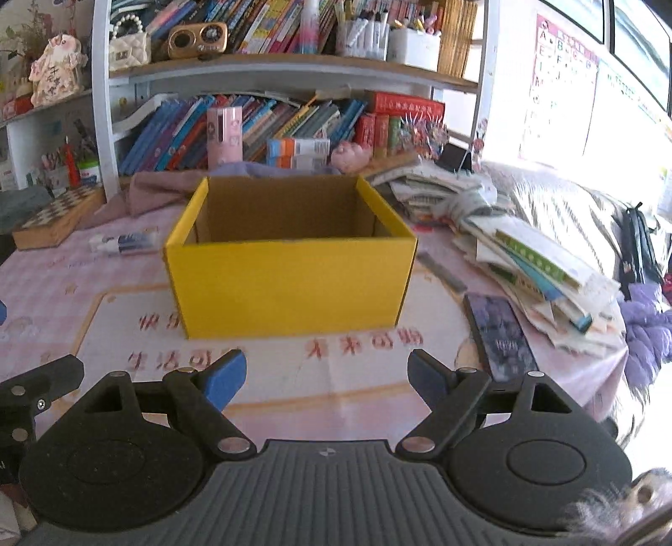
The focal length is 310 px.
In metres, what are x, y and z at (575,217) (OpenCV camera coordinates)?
(1.029, -0.255, 0.968)

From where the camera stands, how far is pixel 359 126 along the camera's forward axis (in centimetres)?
75.0

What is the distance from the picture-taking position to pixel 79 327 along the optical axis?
0.313 metres

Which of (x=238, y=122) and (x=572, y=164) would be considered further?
(x=572, y=164)

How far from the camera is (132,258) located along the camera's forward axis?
0.450m

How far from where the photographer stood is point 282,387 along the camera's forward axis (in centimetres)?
28.8

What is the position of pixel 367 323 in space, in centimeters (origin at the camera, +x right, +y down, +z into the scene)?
(4.8, 5.0, 35.3)

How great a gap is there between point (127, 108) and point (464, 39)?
38.00 inches

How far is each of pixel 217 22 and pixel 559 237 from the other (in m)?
1.266

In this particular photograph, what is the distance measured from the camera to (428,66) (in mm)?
600

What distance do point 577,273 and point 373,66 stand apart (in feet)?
1.992

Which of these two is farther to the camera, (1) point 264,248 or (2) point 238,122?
(2) point 238,122

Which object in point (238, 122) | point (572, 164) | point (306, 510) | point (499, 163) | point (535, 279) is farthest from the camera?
point (572, 164)

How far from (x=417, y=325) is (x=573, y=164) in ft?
4.806

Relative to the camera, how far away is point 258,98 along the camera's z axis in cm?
67.0

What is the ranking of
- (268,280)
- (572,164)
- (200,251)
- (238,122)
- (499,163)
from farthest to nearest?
(572,164) → (499,163) → (238,122) → (268,280) → (200,251)

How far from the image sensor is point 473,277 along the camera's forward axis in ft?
1.534

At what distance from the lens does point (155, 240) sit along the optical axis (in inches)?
18.04

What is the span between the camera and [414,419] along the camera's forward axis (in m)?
0.266

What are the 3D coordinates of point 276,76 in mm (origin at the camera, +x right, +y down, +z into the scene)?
(-147, -606, 787)

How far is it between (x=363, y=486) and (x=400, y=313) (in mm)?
354

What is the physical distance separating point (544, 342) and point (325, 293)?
313 mm

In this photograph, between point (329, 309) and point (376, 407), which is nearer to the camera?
point (376, 407)
